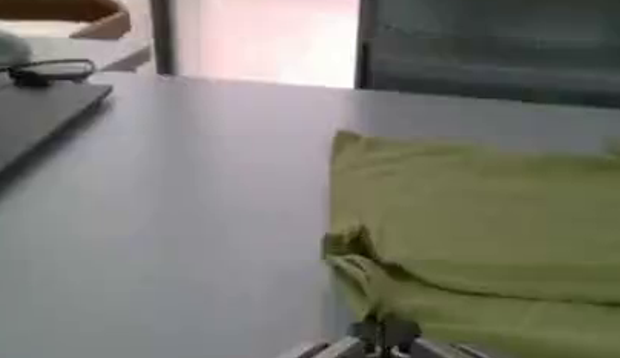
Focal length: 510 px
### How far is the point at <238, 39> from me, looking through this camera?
About 179.9 centimetres.

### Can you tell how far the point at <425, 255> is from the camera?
About 30.0 centimetres.

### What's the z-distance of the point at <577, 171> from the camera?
About 42.6 centimetres.

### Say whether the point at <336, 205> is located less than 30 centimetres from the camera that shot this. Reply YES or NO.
NO.

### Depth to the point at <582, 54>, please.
About 134.1 centimetres.

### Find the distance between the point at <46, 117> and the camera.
About 47.4 centimetres.

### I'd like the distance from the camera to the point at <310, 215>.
About 35.1 centimetres.

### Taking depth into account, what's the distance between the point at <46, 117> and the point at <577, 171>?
About 47.3 centimetres.

